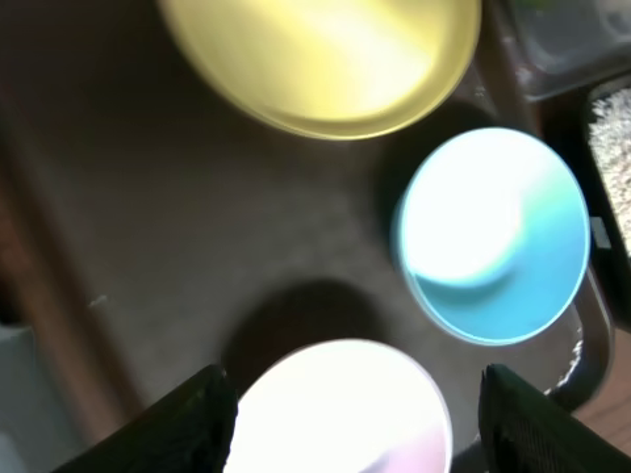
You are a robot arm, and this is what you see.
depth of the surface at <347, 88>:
0.26 meters.
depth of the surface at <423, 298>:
0.24 meters.
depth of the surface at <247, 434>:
0.23 meters.
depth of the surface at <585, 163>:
0.26 meters.
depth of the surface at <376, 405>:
0.25 meters.
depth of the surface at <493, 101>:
0.28 meters.
